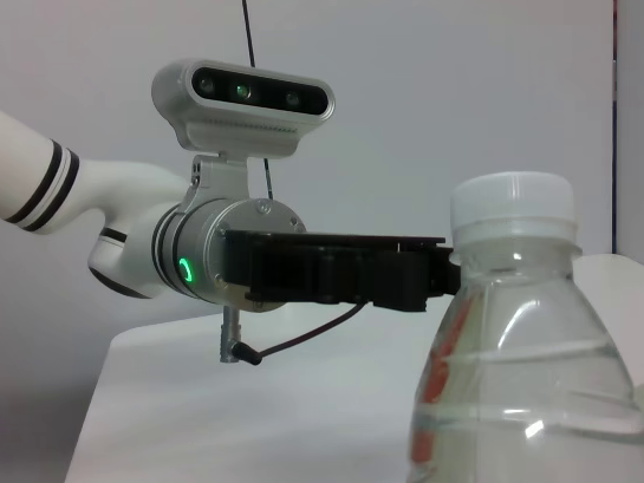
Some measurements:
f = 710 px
Which is farther out, the surface at (149, 416) or the surface at (127, 347)? Use a full sentence.
Between the surface at (149, 416) and the surface at (127, 347), the object deeper in the scene is the surface at (127, 347).
Determine the distance from the surface at (4, 201) to the surface at (149, 416). Use a full sentence.
The surface at (4, 201) and the surface at (149, 416) are 9.4 in apart.
From the camera's point of view, is the surface at (160, 4) or the surface at (4, 201) farther away? Use a full sentence.
Between the surface at (160, 4) and the surface at (4, 201), the one that lies farther from the camera is the surface at (160, 4).
